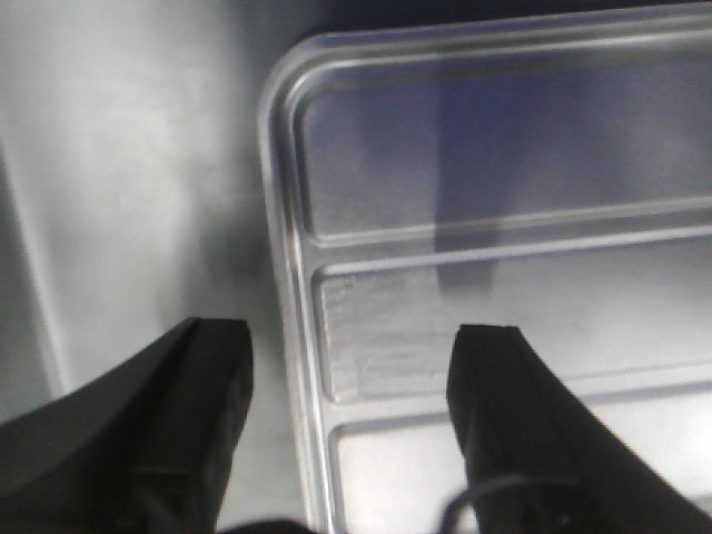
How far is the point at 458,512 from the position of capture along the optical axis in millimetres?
160

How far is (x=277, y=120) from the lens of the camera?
5.13 inches

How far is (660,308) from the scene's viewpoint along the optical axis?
0.499ft

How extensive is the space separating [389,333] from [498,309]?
0.099 ft

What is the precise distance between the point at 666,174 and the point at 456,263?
58 mm

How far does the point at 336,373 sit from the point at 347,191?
52 mm

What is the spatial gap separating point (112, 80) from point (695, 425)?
0.18 meters

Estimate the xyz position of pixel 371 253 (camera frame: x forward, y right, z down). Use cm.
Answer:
(14.5, 0.7, 0.3)

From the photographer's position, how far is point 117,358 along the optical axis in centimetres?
14.9

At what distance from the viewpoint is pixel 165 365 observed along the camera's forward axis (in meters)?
0.10

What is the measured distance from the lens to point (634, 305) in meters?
0.15

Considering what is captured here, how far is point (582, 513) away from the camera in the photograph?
69mm

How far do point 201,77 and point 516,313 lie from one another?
10.2 centimetres

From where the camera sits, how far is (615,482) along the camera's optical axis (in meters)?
0.07

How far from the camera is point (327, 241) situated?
0.469 ft

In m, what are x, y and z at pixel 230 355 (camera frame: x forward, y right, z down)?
(0.107, -0.022, 0.022)

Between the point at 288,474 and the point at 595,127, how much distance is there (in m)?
0.12

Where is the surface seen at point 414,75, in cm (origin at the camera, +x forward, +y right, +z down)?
(13.0, 1.7, -4.0)
